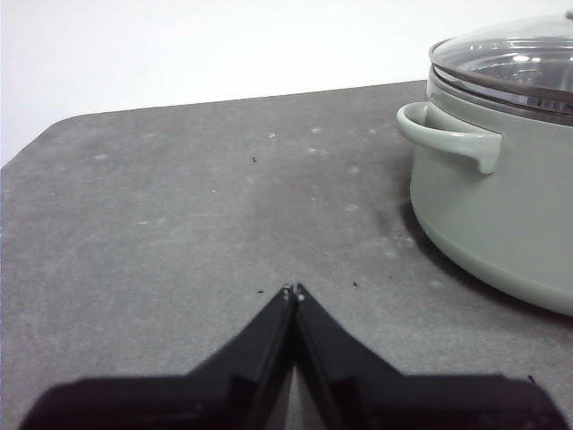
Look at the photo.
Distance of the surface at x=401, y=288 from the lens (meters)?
Roughly 0.301 meters
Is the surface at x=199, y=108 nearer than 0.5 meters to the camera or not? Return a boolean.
False
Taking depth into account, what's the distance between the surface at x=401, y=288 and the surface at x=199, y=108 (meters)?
Roughly 0.548 meters
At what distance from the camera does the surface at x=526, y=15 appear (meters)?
Roughly 0.736 meters
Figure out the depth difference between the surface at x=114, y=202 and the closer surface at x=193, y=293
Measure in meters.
Roughly 0.132 meters
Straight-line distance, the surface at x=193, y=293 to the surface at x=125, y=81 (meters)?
Roughly 0.552 meters
